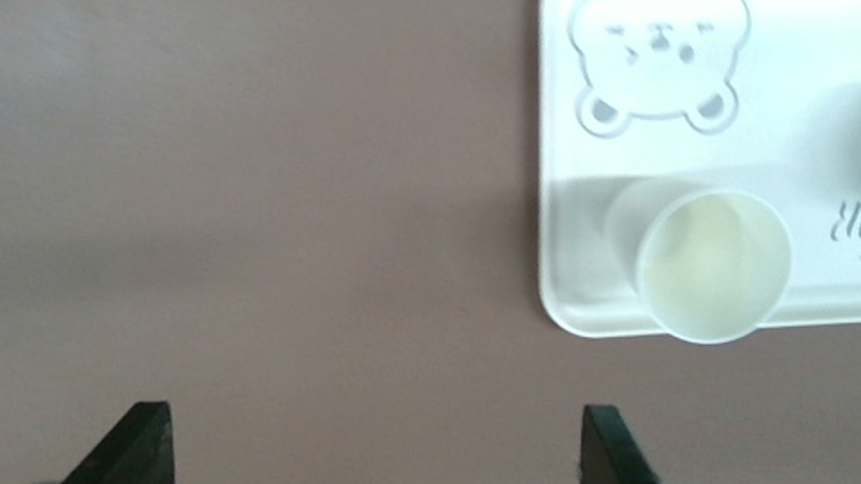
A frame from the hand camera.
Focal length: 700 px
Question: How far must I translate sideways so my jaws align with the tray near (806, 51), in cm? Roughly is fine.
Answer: It comes to 23 cm right.

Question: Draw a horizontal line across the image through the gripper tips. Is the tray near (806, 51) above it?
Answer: Yes.

